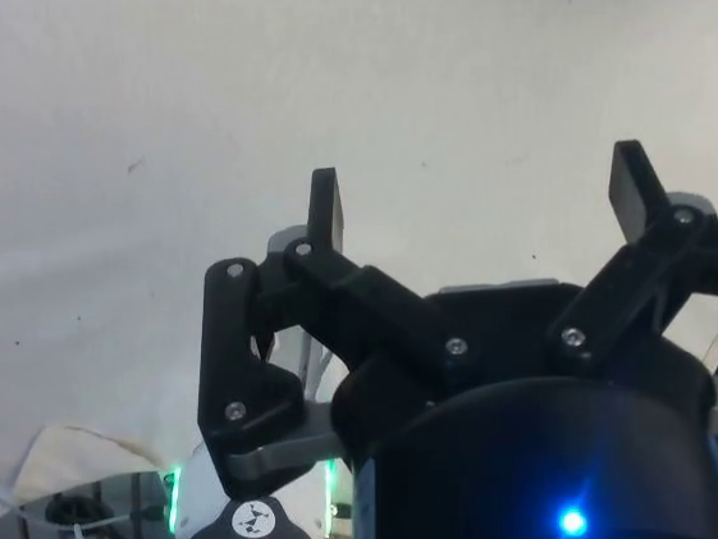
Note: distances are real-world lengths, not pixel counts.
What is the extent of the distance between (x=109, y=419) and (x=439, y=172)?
40.6 cm

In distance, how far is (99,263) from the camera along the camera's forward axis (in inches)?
26.23

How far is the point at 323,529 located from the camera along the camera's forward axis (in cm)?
75.0

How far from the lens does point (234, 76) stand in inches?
22.84

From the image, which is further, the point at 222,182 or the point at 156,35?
the point at 222,182

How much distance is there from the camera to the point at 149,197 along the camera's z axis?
0.633 meters

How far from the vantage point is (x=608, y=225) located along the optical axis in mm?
681

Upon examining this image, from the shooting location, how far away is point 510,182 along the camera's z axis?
64.9 centimetres

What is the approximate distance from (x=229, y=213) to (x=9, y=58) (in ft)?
0.634

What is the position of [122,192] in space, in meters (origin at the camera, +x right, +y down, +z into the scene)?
(-0.189, -0.061, 0.629)

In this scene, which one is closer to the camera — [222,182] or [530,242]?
[222,182]

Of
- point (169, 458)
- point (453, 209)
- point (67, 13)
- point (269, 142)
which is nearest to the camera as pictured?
point (67, 13)

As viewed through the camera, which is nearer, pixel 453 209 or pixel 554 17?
pixel 554 17

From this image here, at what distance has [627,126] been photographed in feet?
2.053

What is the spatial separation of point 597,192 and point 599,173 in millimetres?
18

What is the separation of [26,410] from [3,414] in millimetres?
23

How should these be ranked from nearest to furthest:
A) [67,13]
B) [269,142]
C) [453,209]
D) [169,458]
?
[67,13] < [269,142] < [453,209] < [169,458]

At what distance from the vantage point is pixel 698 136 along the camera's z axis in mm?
635

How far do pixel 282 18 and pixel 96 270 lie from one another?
0.271 meters

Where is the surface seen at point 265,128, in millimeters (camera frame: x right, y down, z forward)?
(-72, -109, 606)

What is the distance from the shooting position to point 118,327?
27.82 inches

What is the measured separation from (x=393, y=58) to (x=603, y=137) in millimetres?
185

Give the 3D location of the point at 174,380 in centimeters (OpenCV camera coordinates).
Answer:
(-17.6, 10.6, 74.5)
